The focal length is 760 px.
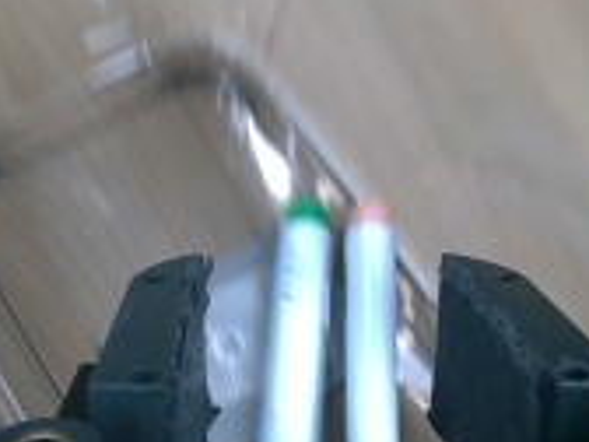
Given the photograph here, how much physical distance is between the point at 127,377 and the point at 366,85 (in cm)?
20.9

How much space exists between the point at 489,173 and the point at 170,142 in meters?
0.108

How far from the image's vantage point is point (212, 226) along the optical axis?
0.236 meters

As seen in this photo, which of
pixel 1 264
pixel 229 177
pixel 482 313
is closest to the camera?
pixel 482 313

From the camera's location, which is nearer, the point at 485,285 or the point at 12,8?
the point at 485,285

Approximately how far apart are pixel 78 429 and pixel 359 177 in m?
0.192

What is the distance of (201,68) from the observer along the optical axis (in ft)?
0.843

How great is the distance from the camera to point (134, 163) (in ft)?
0.787

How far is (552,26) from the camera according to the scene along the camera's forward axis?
295 millimetres

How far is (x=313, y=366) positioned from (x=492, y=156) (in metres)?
0.107

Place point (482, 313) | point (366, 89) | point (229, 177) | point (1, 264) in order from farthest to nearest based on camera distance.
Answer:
point (366, 89), point (229, 177), point (1, 264), point (482, 313)

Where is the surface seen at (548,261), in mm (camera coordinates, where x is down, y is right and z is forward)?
(14, 84, 257)

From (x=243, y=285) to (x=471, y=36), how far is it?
13.0 centimetres

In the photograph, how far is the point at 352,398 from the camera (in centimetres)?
20.8

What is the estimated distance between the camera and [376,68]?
0.891 ft

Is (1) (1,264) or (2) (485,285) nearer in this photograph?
(2) (485,285)

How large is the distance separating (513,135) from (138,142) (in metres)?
0.130

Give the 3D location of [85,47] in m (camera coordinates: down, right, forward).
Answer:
(-0.057, -0.069, 0.253)

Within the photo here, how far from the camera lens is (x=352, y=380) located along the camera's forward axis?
0.210m

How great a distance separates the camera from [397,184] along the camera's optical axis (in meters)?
0.256

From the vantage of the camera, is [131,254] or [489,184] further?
[489,184]

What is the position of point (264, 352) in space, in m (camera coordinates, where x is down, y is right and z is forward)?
(0.039, -0.009, 0.224)

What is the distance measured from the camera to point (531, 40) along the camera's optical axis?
29.0cm
